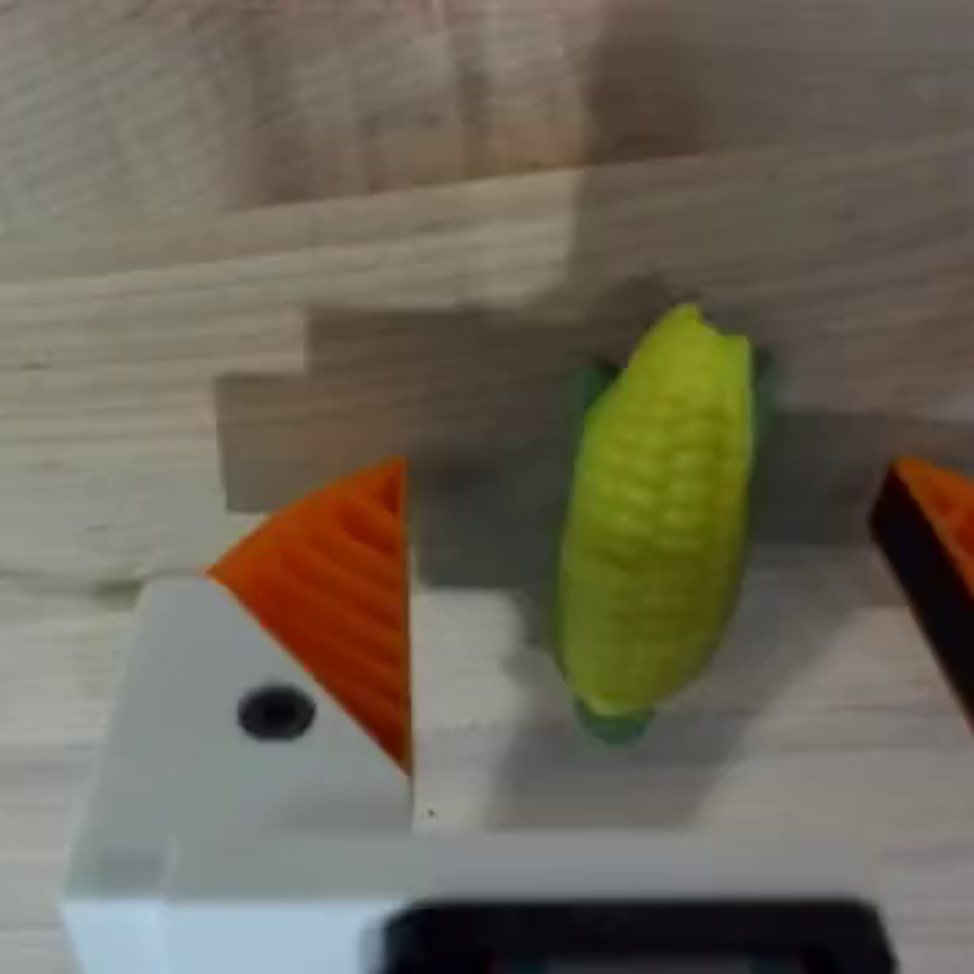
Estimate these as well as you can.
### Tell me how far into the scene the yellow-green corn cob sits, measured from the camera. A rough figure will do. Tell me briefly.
Close to 160 millimeters.

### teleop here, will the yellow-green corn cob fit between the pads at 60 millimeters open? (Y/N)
Y

